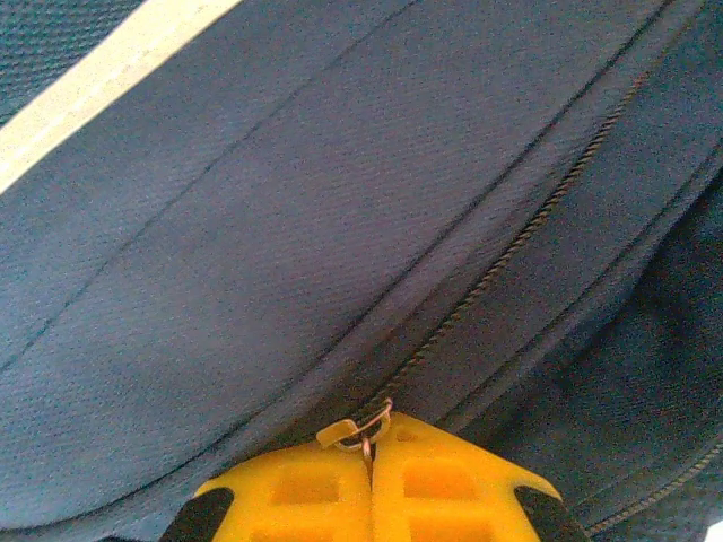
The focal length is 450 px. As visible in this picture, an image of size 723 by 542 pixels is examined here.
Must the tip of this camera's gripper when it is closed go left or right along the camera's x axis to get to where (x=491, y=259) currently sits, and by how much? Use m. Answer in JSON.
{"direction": "right", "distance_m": 0.028}

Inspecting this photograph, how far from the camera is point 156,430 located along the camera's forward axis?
0.091 metres

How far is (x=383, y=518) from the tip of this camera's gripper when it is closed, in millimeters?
37

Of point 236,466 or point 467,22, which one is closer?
point 236,466

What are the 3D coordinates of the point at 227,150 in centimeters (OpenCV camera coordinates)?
(-2.9, -2.7, 9.7)

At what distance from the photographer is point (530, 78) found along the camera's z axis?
100 millimetres

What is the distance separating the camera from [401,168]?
3.80 inches

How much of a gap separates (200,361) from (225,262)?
0.021 meters

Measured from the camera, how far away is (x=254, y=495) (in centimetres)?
6.2

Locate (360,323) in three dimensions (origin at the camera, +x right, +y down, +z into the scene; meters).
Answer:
(0.000, 0.010, 0.094)

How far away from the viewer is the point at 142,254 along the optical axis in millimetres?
94

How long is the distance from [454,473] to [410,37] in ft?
0.302

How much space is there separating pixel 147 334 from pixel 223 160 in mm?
40

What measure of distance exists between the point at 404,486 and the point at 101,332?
6.9 centimetres

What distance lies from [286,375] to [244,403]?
1.0 centimetres

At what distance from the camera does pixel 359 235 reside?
0.309 ft

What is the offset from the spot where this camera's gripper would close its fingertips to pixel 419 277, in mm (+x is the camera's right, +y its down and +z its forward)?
(10, -34, 2)

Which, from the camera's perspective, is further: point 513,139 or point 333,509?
point 513,139

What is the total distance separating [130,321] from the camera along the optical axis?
93 mm

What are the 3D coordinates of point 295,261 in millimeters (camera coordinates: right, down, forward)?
(-14, -3, 94)

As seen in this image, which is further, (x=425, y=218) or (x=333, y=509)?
(x=425, y=218)

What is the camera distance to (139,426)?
9.1 cm

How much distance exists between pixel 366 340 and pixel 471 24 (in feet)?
0.249

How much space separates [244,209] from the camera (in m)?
0.095
